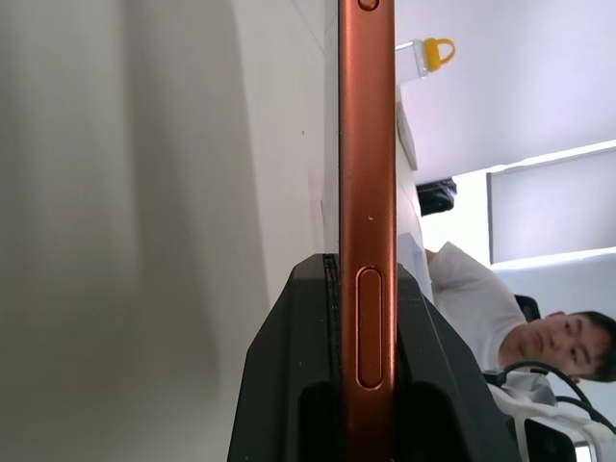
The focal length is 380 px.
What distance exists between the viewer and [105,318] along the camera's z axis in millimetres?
83

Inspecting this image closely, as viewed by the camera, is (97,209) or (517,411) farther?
(517,411)

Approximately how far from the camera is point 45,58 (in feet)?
0.269

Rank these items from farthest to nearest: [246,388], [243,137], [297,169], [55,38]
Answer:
[297,169] > [243,137] > [55,38] > [246,388]

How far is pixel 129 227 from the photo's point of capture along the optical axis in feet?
0.310

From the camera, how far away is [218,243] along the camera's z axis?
12.9cm

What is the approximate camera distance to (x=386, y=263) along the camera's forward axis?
0.200 feet

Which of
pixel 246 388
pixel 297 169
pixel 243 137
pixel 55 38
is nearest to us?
pixel 246 388

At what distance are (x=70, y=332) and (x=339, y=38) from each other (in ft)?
0.249

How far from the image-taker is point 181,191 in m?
0.115

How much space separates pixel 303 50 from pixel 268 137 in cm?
10.9

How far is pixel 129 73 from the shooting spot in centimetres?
10.4

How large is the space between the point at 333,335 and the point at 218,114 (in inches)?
4.17

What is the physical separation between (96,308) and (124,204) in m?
0.027

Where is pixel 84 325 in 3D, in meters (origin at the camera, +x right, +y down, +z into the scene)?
(-0.047, 0.019, 0.078)

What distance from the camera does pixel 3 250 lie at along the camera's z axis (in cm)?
6.7

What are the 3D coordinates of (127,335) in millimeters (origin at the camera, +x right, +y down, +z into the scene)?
(-42, 24, 87)

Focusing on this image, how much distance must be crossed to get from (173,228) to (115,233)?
0.80 inches

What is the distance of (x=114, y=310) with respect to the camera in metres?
0.085

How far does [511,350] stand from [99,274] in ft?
3.263

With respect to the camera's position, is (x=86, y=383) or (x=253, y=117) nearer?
(x=86, y=383)

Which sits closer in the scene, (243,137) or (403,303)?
(403,303)

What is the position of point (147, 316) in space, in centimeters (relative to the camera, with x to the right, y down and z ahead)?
(-4.0, 2.1, 9.4)
